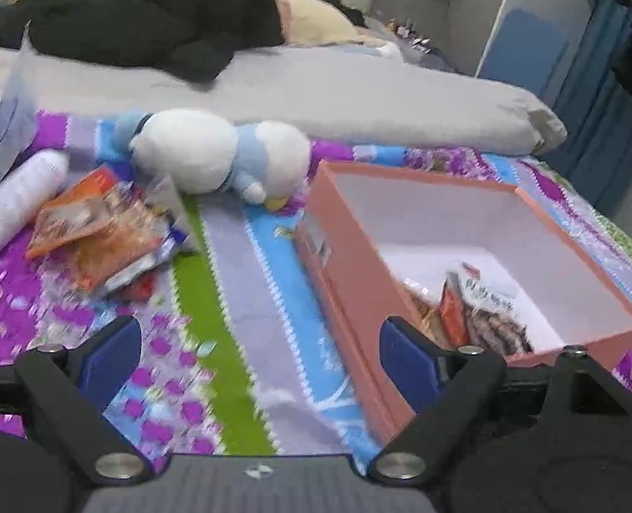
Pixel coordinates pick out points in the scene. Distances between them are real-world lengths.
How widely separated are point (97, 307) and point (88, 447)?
0.407m

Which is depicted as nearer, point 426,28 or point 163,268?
point 163,268

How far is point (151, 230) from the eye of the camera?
473 millimetres

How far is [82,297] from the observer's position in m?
0.428

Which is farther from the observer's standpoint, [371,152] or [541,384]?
[371,152]

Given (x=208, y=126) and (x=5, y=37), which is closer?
(x=208, y=126)

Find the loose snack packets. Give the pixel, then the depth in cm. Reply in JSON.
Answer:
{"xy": [110, 237], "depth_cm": 45.7}

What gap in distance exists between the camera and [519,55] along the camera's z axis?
6.015 ft

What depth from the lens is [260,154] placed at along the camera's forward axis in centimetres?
58.6

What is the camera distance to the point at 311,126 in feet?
2.513

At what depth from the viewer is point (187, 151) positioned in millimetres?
541

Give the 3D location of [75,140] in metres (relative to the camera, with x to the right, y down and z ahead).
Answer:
(-0.314, -0.149, 0.556)

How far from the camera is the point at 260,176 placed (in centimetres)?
59.0

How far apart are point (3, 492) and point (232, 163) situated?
1.822 feet

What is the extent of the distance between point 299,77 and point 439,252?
493 mm

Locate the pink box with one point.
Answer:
(473, 252)

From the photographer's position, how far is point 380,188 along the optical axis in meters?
0.590

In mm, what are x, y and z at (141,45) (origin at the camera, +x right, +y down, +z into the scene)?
(-307, -375, 749)

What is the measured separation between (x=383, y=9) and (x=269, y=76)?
1524 millimetres
